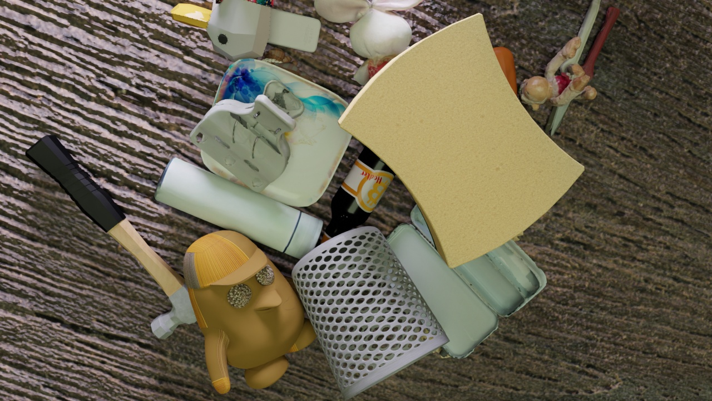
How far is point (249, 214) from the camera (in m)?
0.690
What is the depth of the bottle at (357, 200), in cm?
73.9
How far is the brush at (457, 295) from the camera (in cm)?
78.3
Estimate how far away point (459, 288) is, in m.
0.698
